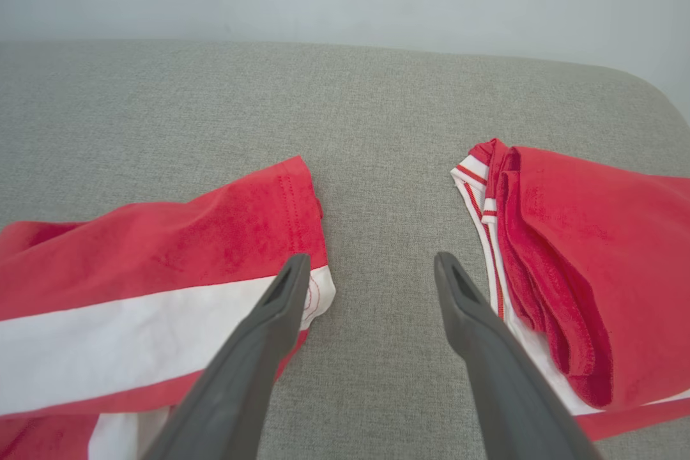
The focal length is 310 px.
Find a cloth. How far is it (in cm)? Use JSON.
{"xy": [642, 307], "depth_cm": 15.6}
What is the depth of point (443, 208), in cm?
21.3
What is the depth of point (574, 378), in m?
0.148
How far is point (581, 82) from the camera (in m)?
0.305
